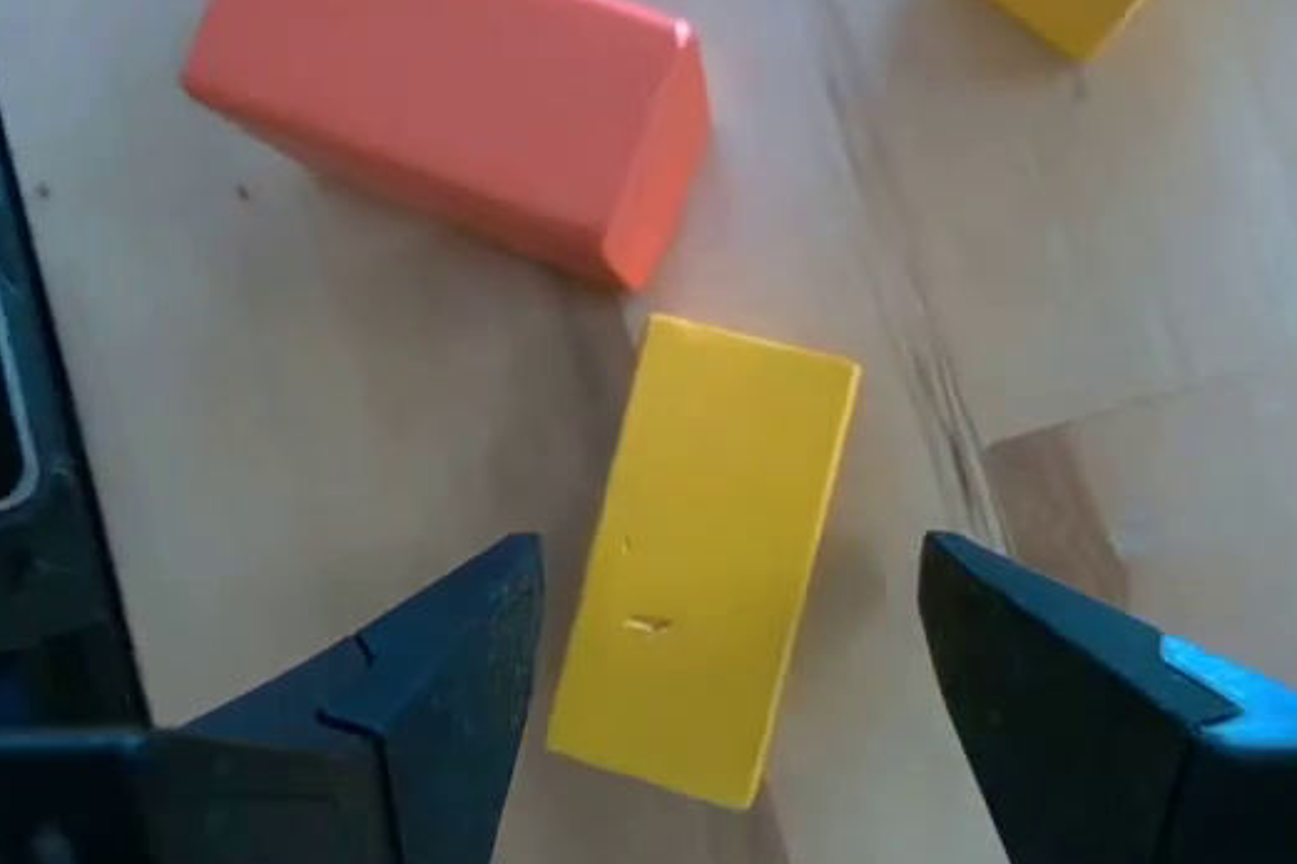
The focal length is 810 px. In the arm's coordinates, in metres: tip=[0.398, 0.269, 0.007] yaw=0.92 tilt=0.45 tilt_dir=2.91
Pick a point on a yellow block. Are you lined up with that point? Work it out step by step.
Yellow block: at (738, 412)
Going straight down, the gripper lands at: (741, 564)
Gap right in the image ~ 0.000 m
Gap up in the image ~ 0.020 m
Image right, in the arm's axes = (cos(yaw), sin(yaw)) = (cos(0.92), sin(0.92)) = (0.606, 0.796)
Image up, in the arm's axes = (-sin(yaw), cos(yaw)) = (-0.796, 0.606)
Move = gap right * image right + gap up * image up = 0.000 * (0.606, 0.796) + 0.020 * (-0.796, 0.606) = (-0.016, 0.012) m
New position = tip + move = (0.398, 0.269) + (-0.016, 0.012) = (0.382, 0.281) m
Distance to move = sqrt((-0.016)**2 + 0.012**2) = 0.02000 m
Lined up (within 0.02 m)? 0.02000 >= 0.02, so no
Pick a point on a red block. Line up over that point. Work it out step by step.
Red block: at (494, 98)
Going straight down, the gripper lands at: (741, 564)
Gap right in the image ~ -0.027 m
Gap up in the image ~ 0.056 m
Image right, in the arm's axes = (cos(yaw), sin(yaw)) = (cos(0.92), sin(0.92)) = (0.606, 0.796)
Image up, in the arm's axes = (-sin(yaw), cos(yaw)) = (-0.796, 0.606)
Move = gap right * image right + gap up * image up = -0.027 * (0.606, 0.796) + 0.056 * (-0.796, 0.606) = (-0.061, 0.012) m
New position = tip + move = (0.398, 0.269) + (-0.061, 0.012) = (0.337, 0.281) m
Distance to move = sqrt((-0.061)**2 + 0.012**2) = 0.062 m
Lined up already (within 0.02 m)? 0.062 >= 0.02, so no
